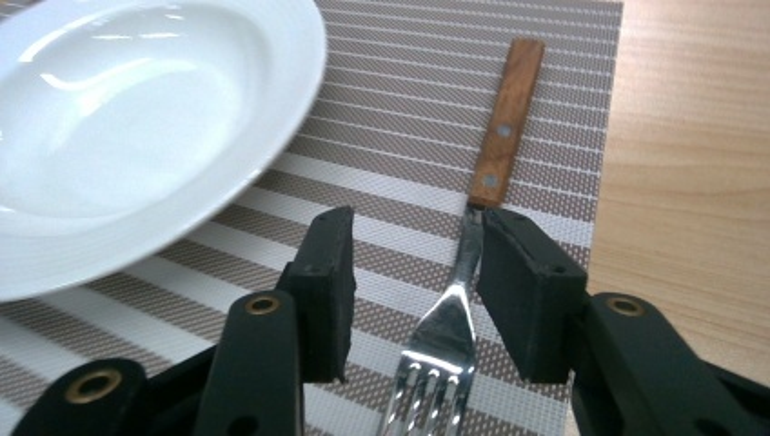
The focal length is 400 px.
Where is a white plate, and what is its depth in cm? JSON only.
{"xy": [137, 117], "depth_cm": 20.5}
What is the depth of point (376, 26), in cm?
22.9
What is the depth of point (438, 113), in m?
0.187
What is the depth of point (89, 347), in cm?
14.7
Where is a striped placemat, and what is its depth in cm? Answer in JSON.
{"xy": [400, 137], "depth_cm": 18.2}
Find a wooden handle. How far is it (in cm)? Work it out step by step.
Position in the image: (505, 117)
Edge pixels: (490, 118), (523, 127)
Size in pixels = √((523 − 490)² + (127 − 118)²) = 34 px
Actual size ≈ 1.4 cm
Depth = focal length × actual size ÷ size in pixels = 400 × 1.4 ÷ 34 = 16.5 cm
